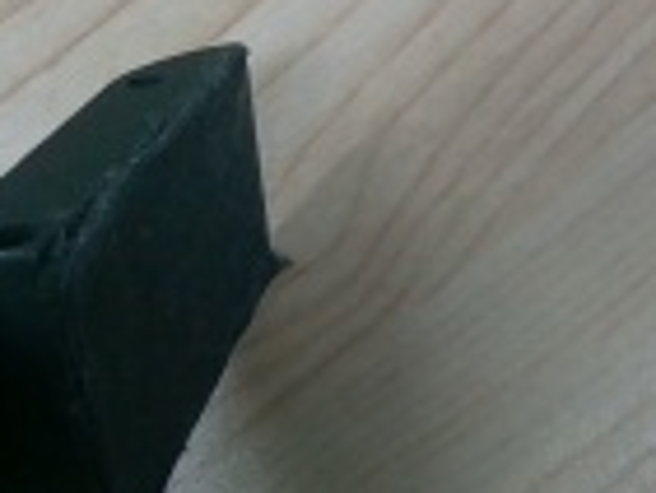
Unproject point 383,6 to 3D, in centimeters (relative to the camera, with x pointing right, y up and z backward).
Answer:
(0.6, 2.7, -11.4)

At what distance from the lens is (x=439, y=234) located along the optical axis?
10.4 centimetres

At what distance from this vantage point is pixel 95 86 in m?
0.12

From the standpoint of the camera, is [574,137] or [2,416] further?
[574,137]

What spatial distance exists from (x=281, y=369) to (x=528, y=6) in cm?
4.7

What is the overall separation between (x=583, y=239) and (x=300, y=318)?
29 mm

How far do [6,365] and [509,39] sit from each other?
0.06 meters

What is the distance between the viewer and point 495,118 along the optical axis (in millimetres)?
107

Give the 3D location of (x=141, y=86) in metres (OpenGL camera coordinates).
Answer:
(-0.015, 0.013, -0.087)

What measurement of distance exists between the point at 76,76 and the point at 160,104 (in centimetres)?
4.0

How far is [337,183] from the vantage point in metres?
0.11

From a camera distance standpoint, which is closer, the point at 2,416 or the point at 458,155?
the point at 2,416

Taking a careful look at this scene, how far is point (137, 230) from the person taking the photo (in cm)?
7.5

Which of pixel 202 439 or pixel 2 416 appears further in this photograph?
pixel 202 439

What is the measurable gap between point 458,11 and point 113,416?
6.1cm

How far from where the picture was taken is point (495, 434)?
0.316 ft

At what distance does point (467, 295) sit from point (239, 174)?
2.6 cm

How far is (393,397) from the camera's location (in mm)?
100

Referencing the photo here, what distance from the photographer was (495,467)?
0.10 metres

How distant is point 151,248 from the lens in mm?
77

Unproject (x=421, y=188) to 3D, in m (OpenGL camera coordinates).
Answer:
(0.010, 0.006, -0.106)
